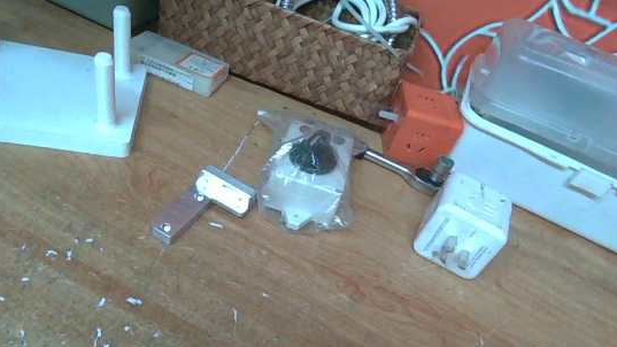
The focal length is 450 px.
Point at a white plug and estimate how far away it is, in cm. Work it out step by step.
Position in the image: (463, 231)
Edge pixels: (445, 267), (487, 187)
Size in the image = sqrt((487 - 445)^2 + (267 - 187)^2) = 90 px
Actual size ≈ 7.4 cm
Distance from the camera = focal length * actual size / size in the image = 450 * 7.4 / 90 = 37.0 cm
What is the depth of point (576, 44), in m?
0.447
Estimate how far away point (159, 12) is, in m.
0.456
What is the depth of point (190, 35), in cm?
45.8
